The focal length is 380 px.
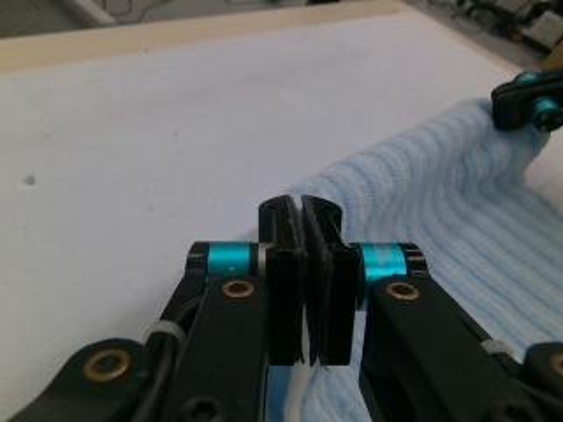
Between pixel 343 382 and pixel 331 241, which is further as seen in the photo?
pixel 343 382

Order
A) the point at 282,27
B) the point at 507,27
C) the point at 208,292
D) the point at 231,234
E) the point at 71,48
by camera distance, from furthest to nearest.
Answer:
the point at 507,27, the point at 282,27, the point at 71,48, the point at 231,234, the point at 208,292

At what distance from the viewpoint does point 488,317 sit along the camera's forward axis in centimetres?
20.2

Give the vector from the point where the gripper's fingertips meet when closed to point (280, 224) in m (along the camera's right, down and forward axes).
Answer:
(-0.003, -0.004, -0.020)

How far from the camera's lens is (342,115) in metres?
0.30

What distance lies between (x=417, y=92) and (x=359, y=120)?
0.10 metres

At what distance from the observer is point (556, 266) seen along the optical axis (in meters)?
0.25

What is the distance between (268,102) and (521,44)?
3419mm

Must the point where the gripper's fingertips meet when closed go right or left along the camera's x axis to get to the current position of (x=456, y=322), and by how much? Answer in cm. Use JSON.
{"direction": "right", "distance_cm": 2.6}

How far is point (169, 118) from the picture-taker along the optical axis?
0.24 m

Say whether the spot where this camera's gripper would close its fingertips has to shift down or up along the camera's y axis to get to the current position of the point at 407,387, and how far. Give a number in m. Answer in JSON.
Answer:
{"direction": "down", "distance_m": 0.020}

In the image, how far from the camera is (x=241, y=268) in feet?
0.27

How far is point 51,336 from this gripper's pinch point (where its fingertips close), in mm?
99

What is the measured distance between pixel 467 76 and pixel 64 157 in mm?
413

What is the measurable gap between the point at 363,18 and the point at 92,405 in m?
0.50

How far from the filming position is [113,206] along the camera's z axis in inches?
7.17

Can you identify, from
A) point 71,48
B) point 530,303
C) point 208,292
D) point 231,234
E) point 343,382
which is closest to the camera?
point 208,292

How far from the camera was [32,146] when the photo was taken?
0.628 feet

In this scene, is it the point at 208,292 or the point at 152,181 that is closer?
the point at 208,292

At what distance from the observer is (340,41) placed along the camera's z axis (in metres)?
0.40

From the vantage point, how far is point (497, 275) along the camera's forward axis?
8.88 inches

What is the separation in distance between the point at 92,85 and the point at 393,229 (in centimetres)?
20.5

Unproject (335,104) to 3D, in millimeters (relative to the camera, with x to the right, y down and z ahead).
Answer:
(42, -85, 308)

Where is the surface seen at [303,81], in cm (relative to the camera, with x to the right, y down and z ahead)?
(1.8, -10.7, 31.8)

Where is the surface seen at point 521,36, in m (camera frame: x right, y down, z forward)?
(1.806, -1.321, 2.970)

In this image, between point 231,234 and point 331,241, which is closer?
point 331,241
